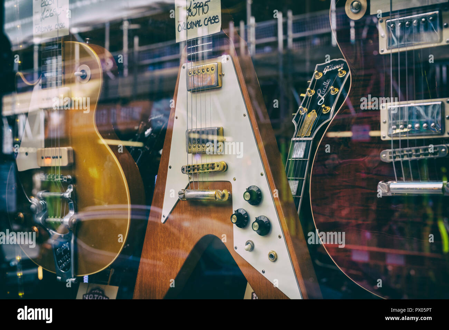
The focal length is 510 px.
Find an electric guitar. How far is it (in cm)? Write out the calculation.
Location: (223, 183)
Endpoints: (208, 1), (259, 298)
Span in pixels = sqrt((259 - 208)^2 + (298 - 1)^2) = 301 px
Real span ≈ 52.6 cm
Depth = focal length * real span / span in pixels = 510 * 52.6 / 301 = 89.1 cm
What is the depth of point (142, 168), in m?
1.03
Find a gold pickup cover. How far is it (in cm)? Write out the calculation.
Location: (55, 156)
Endpoints: (37, 157), (73, 155)
Span in pixels = sqrt((73 - 37)^2 + (157 - 155)^2) = 36 px
Real span ≈ 7.4 cm
Depth = focal length * real span / span in pixels = 510 * 7.4 / 36 = 104.8 cm
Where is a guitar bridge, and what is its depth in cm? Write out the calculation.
Location: (203, 195)
Endpoints: (178, 195), (230, 195)
Span in pixels = 230 - 178 = 52 px
Real span ≈ 9.1 cm
Depth = focal length * real span / span in pixels = 510 * 9.1 / 52 = 89.2 cm
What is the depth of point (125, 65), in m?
1.04
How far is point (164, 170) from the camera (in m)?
0.96
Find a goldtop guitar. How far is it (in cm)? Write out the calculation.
Location: (71, 165)
Endpoints: (60, 37), (80, 274)
Span in pixels = sqrt((80 - 60)^2 + (274 - 37)^2) = 238 px
Real span ≈ 48.7 cm
Depth = focal length * real span / span in pixels = 510 * 48.7 / 238 = 104.4 cm
